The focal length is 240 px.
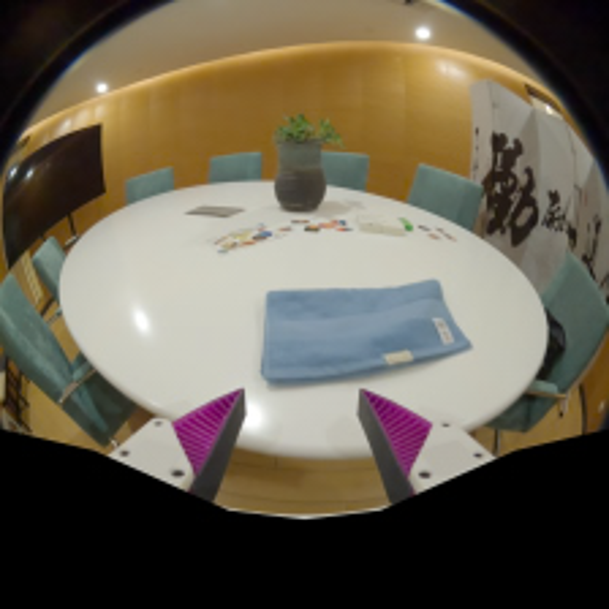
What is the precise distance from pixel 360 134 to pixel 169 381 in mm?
2969

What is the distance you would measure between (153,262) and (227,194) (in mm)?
830

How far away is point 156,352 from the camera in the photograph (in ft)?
1.070

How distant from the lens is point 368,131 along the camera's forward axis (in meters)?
2.156

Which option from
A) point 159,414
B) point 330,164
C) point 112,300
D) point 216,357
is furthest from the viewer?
point 330,164

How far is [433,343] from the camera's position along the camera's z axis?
0.325 metres

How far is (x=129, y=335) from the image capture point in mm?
349

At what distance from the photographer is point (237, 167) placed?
1704 mm

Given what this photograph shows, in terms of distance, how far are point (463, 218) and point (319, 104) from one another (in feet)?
7.565

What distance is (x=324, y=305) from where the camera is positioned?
0.390 m

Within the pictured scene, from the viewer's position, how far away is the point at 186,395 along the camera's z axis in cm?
27.1

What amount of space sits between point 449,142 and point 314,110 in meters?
1.663

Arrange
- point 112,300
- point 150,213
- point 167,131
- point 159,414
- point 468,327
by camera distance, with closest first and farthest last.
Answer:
point 159,414 → point 468,327 → point 112,300 → point 150,213 → point 167,131

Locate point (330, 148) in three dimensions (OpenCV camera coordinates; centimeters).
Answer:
(30.7, -187.6, 241.8)

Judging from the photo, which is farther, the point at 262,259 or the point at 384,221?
the point at 384,221

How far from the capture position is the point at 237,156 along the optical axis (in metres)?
1.661

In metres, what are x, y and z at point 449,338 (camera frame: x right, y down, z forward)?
(0.239, 0.057, 0.337)

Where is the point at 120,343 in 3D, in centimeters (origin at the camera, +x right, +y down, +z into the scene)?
(-33.6, 7.4, 33.1)

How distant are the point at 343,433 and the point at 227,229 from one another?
70.1cm

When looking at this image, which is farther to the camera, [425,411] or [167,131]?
[167,131]

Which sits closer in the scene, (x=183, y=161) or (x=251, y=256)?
(x=251, y=256)

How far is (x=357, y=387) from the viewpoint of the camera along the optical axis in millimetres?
289

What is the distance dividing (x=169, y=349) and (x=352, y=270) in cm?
39.9
